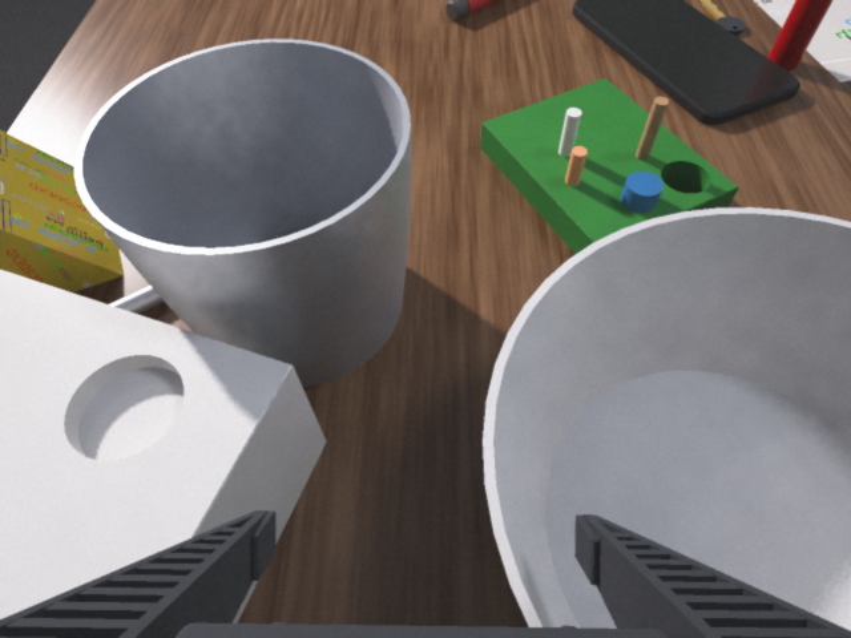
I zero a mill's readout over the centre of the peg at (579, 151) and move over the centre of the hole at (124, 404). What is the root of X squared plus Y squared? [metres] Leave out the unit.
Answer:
0.218
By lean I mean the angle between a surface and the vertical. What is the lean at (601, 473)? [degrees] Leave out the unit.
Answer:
90
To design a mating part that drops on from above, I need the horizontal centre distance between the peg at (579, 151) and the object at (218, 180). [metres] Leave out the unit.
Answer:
0.144
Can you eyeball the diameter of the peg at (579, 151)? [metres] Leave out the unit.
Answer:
0.007
